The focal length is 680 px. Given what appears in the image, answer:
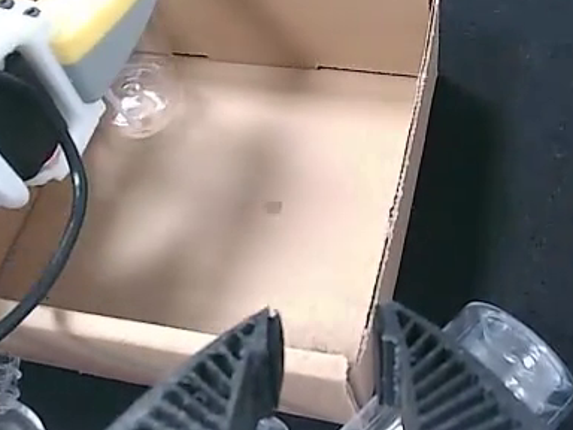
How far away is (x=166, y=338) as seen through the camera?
0.590 ft

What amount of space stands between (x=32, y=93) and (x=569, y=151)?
0.584 ft

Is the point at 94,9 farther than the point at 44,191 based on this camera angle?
No

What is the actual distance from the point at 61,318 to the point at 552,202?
6.44 inches

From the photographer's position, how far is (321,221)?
247mm

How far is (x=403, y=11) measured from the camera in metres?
0.244

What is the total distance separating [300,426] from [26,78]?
0.414ft

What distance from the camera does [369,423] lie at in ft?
0.578

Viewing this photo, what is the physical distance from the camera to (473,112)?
0.260 metres

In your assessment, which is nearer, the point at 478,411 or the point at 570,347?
the point at 478,411

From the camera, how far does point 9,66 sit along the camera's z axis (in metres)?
0.183

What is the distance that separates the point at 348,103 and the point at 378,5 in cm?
4.2

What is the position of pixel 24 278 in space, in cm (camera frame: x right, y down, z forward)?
(-9.7, 2.4, 26.3)

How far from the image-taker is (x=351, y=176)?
255mm

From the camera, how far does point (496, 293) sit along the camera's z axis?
219 mm

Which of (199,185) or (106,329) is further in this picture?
(199,185)

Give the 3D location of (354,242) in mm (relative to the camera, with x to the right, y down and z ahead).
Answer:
(24, 10, 240)
